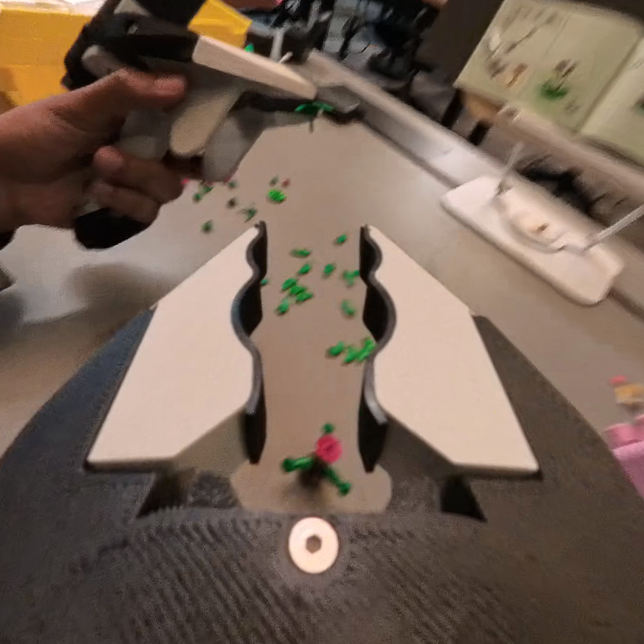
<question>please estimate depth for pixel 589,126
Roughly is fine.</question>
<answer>Approximately 38 cm.</answer>
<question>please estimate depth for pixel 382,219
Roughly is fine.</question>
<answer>Approximately 46 cm.</answer>
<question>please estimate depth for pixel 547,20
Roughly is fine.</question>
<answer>Approximately 38 cm.</answer>
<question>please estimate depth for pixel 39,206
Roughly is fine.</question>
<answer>Approximately 23 cm.</answer>
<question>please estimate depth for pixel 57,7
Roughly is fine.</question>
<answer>Approximately 41 cm.</answer>
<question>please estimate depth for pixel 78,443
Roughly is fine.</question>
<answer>Approximately 7 cm.</answer>
